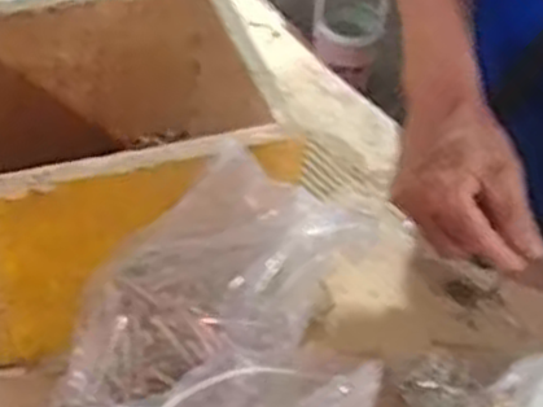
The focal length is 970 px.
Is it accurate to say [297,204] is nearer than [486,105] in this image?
Yes

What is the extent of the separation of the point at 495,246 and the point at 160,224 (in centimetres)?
23.7

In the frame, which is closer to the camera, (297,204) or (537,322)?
(297,204)

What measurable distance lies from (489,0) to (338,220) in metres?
0.207

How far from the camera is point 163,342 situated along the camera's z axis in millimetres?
588

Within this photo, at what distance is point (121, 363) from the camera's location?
57.4 cm

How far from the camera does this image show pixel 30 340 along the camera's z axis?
0.641 metres

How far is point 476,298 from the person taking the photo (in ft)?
2.498

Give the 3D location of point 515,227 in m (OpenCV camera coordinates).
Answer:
(0.167, 0.017, 0.688)

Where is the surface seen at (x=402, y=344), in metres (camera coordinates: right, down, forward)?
(0.095, 0.103, 0.726)

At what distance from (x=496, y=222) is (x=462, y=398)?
4.85 inches

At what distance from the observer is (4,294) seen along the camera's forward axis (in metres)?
0.600

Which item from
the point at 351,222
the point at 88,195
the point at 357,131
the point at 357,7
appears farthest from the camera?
the point at 357,7

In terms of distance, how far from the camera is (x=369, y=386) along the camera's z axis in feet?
1.704

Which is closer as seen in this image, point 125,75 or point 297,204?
point 297,204

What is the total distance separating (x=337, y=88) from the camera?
2.974 feet

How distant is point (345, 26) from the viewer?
2138 millimetres

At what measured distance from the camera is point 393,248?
0.776 meters

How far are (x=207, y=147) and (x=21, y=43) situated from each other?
191mm

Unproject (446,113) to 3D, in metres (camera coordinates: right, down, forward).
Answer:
(0.121, -0.063, 0.695)

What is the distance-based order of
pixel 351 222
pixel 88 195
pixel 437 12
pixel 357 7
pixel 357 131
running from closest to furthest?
pixel 88 195 → pixel 351 222 → pixel 437 12 → pixel 357 131 → pixel 357 7

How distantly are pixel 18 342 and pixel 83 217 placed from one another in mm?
117

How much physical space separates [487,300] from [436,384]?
116 mm
